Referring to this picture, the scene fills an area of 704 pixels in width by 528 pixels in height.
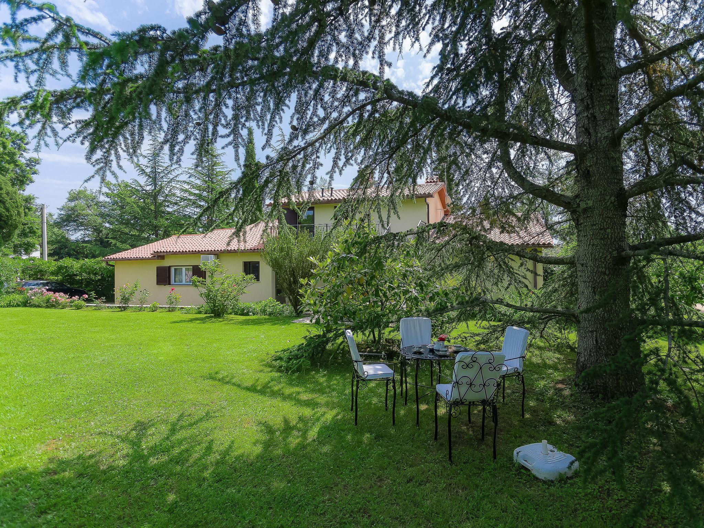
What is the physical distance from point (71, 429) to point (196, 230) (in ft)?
8.97

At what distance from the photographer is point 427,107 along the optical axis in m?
3.40

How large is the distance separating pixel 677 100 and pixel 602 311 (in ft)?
8.86

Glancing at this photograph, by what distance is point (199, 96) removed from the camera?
3.25 meters

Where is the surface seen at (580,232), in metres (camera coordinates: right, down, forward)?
(2.93, -0.40, 4.66)

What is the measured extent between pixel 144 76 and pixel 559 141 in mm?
4244

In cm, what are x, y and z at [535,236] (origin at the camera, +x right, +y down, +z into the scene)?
(278, -42, 551)

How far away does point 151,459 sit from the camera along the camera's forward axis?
11.7ft

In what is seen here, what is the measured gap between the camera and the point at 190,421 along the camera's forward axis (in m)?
4.46

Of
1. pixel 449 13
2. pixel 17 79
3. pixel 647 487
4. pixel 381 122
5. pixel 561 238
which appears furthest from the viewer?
pixel 561 238

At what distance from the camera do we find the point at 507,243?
5.49 metres

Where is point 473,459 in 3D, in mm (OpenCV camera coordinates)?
(1195, 1917, 3561)

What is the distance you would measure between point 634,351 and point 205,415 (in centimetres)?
455

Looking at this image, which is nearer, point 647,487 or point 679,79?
point 647,487

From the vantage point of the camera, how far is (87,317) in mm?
14109

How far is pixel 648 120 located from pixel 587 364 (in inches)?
127

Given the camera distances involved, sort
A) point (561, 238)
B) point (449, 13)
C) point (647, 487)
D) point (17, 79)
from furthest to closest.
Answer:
point (561, 238) → point (449, 13) → point (17, 79) → point (647, 487)

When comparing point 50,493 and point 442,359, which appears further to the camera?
point 442,359

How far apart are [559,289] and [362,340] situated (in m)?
3.76

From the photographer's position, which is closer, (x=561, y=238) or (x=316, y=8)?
(x=316, y=8)

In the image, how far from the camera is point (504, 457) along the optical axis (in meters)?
3.59

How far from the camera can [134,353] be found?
314 inches

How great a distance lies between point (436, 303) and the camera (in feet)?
20.3
